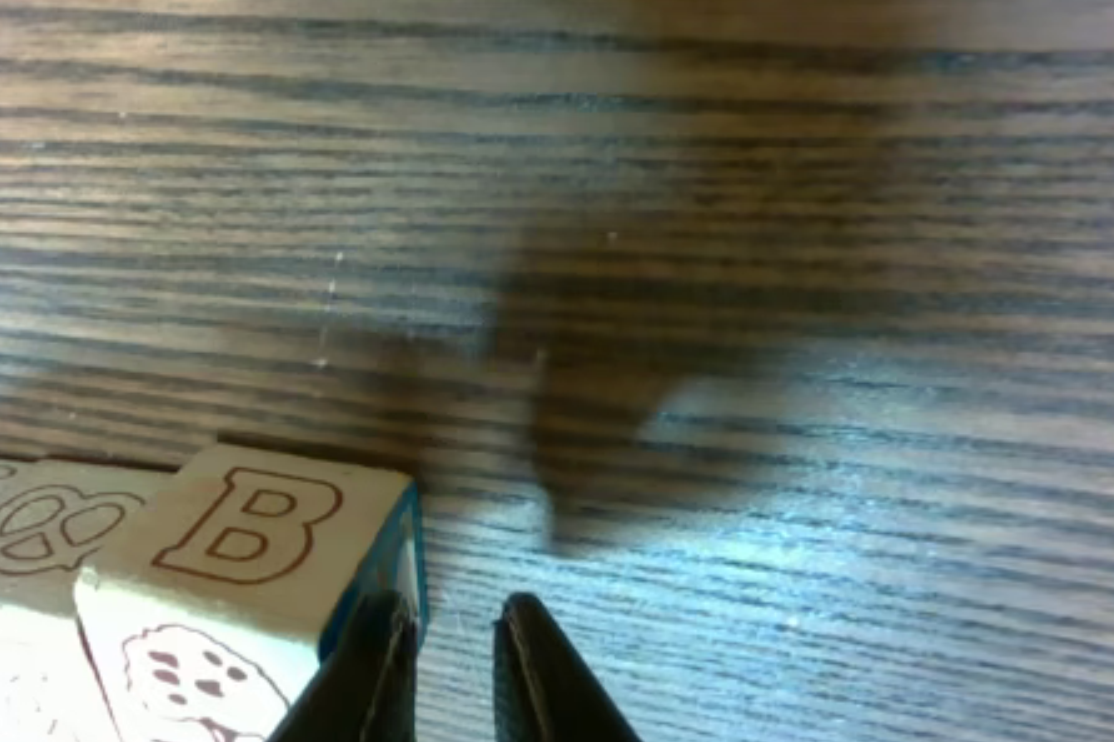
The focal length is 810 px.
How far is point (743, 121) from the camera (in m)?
0.07
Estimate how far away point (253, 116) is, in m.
0.09
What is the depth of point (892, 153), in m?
0.07
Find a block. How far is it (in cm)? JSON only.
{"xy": [221, 590], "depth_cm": 8.8}
